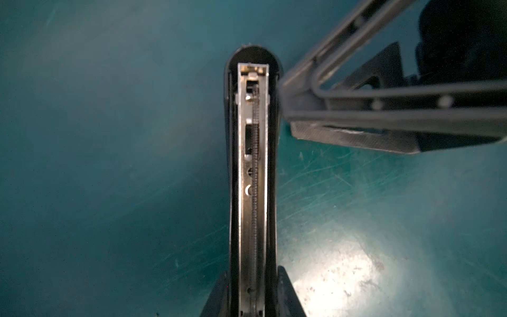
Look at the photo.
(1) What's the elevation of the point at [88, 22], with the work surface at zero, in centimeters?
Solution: 0.0
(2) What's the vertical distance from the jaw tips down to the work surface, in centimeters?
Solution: 3.1
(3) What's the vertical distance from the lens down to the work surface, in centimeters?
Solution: 13.0
